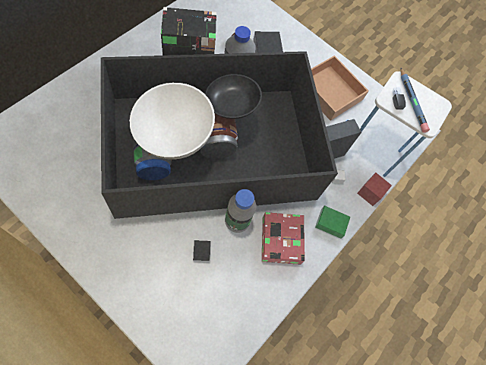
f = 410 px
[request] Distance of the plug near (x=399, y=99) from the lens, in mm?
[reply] 676
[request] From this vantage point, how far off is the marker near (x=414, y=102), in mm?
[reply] 680
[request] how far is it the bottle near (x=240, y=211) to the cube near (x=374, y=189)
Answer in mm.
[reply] 277
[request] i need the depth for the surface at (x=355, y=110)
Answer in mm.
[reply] 887
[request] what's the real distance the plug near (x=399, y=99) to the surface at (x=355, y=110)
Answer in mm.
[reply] 212
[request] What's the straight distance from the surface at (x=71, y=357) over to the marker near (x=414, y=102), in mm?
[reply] 656
